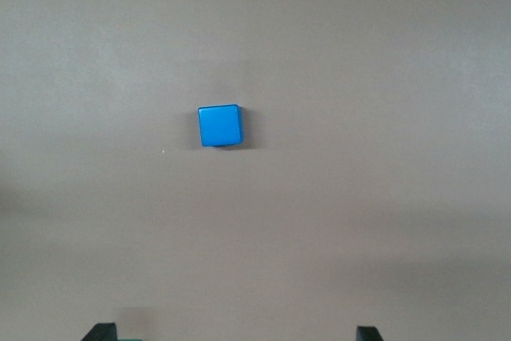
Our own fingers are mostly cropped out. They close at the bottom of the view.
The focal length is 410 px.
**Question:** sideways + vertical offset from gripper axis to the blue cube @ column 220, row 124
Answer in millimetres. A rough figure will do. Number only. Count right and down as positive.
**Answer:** [-45, -99]

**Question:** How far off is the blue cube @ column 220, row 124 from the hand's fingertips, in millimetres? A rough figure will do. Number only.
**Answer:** 377

